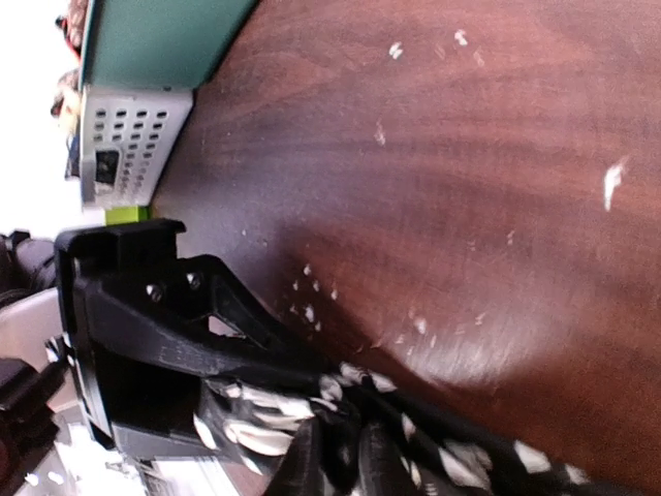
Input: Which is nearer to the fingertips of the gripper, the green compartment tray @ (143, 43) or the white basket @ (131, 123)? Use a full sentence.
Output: Given the green compartment tray @ (143, 43) and the white basket, the closer one to the gripper is the green compartment tray.
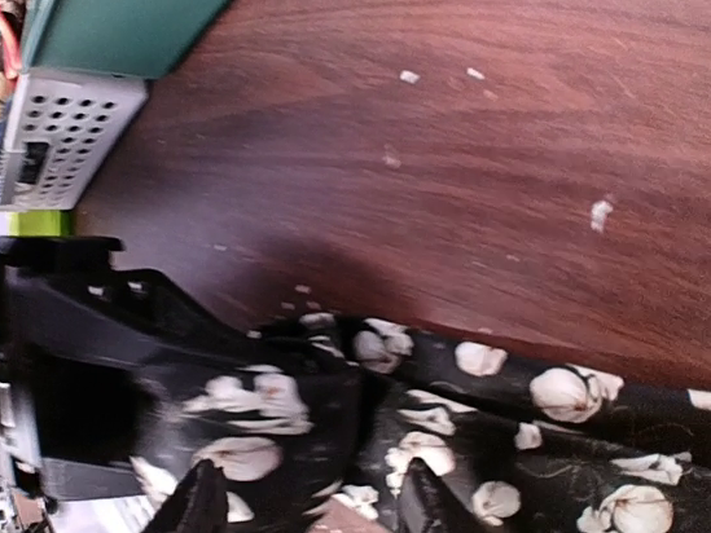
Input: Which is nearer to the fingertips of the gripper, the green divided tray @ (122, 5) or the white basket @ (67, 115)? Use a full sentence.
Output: Given the green divided tray @ (122, 5) and the white basket, the closer one to the gripper is the green divided tray.
